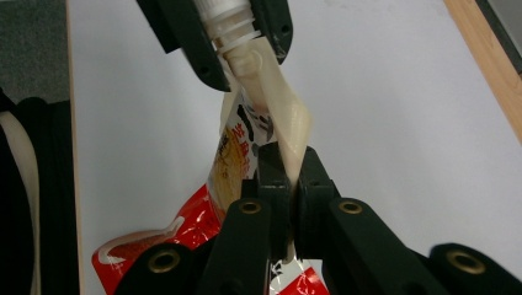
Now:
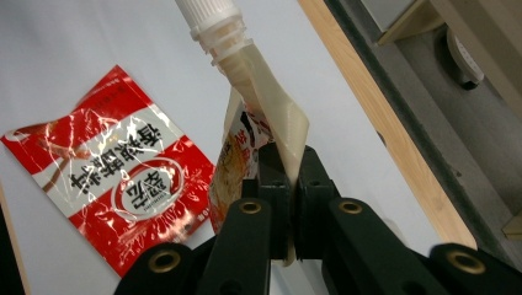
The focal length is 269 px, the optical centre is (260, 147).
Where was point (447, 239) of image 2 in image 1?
out of view
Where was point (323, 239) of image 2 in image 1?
on the gripper
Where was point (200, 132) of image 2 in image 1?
hidden
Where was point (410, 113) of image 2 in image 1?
out of view
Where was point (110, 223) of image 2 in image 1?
out of view
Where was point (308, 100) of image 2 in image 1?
[487, 222]
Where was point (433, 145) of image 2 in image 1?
out of view
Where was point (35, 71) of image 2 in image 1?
[142, 154]
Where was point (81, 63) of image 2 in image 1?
[194, 145]
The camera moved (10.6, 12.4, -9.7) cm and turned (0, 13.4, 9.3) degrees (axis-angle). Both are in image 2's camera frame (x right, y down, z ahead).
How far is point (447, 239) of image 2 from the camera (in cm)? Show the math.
Same point in image 1: out of view, so can't triangulate
Depth ≈ 44.7 cm
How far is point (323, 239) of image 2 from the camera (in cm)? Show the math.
Same point in image 1: it moves with the camera, so can't triangulate
Depth ≈ 7.6 cm
